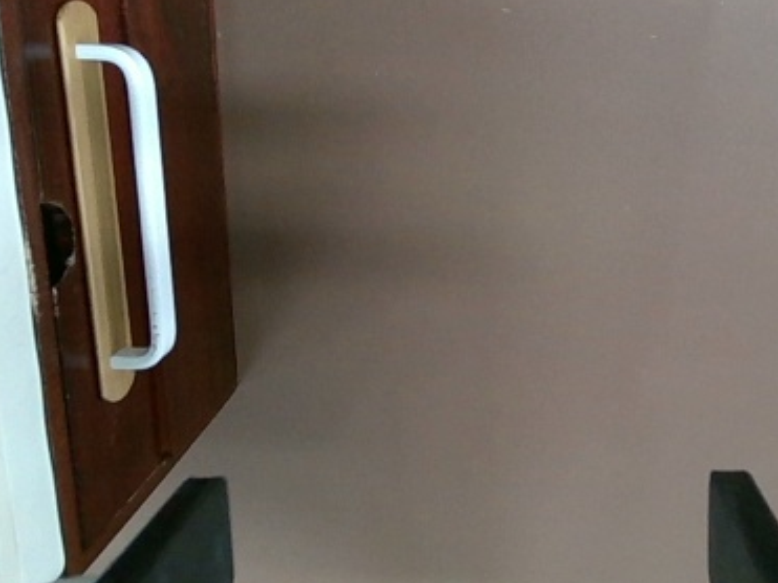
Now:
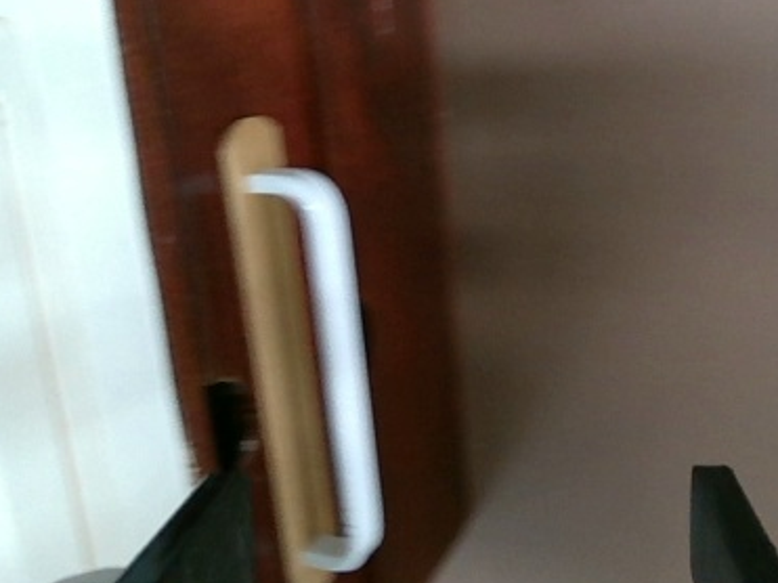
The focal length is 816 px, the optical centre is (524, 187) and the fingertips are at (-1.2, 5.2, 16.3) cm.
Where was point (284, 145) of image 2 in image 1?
[98, 31]
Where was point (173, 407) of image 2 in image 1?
[18, 211]
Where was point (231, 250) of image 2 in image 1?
[63, 100]
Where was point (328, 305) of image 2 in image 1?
[140, 145]
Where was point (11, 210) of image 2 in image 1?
out of view
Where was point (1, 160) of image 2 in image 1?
out of view
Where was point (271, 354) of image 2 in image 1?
[88, 191]
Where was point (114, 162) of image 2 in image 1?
out of view
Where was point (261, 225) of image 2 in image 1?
[82, 87]
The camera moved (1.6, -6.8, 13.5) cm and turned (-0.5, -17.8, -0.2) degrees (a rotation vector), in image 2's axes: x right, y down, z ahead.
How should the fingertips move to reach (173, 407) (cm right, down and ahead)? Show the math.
In image 1: (18, 211)
Lens distortion: small
Without the rotation = (18, 211) rotated by (0.5, 17.8, 0.2) degrees = (321, 200)
Parallax in y = 200 - 407 = -207 px
Pixels from centre = 200 - 187 = 13 px
Depth = (focal length * move down - pixels from centre * move ahead) / parallax = (816 * (-6.8) - 13 * 13.5) / (-207) = (-5548.8 - 175.5) / (-207) = -5724.3 / (-207) = 27.7 cm
Right of the camera = (x - centre x) * depth / focal length = (173 - 524) * 27.7 / 816 = -11.9 cm
Down from the camera = (y - centre y) * depth / focal length = (407 - 187) * 27.7 / 816 = 7.5 cm
Offset = (right, down, depth) - fingertips = (-11.9, 7.5, 27.7) - (-1.2, 5.2, 16.3) = (-10.7, 2.3, 11.4) cm
Is that point where the fingertips would close? no
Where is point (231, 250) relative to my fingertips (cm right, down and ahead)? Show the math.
In image 1: (63, 100)
Lens distortion: small
Without the rotation = (63, 100) rotated by (0.5, 17.8, 0.2) degrees = (356, 102)
Parallax in y = 102 - 250 = -148 px
Pixels from centre = 102 - 187 = -85 px
Depth = (focal length * move down - pixels from centre * move ahead) / parallax = (816 * (-6.8) - (-85) * 13.5) / (-148) = (-5548.8 - (-1147.5)) / (-148) = -4401.3 / (-148) = 29.7 cm
Right of the camera = (x - centre x) * depth / focal length = (231 - 524) * 29.7 / 816 = -10.7 cm
Down from the camera = (y - centre y) * depth / focal length = (250 - 187) * 29.7 / 816 = 2.3 cm
Offset = (right, down, depth) - fingertips = (-10.7, 2.3, 29.7) - (-1.2, 5.2, 16.3) = (-9.5, -2.9, 13.4) cm
Is that point where the fingertips would close? no
